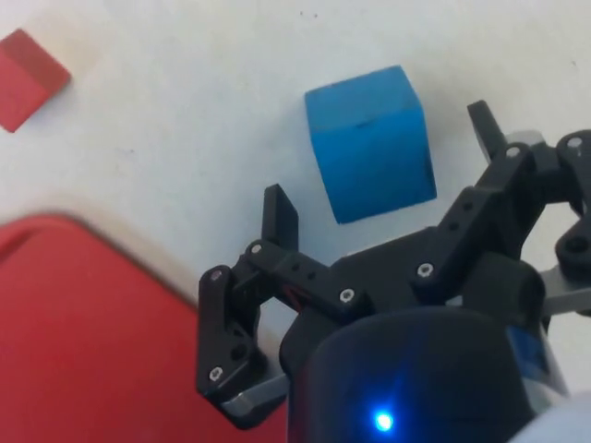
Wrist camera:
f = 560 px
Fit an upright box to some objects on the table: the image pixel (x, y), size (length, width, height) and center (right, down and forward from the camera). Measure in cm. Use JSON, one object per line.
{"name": "blue cube", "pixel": [368, 137], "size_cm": [4.8, 4.7, 5.5], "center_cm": [3.3, -3.9, 26.5]}

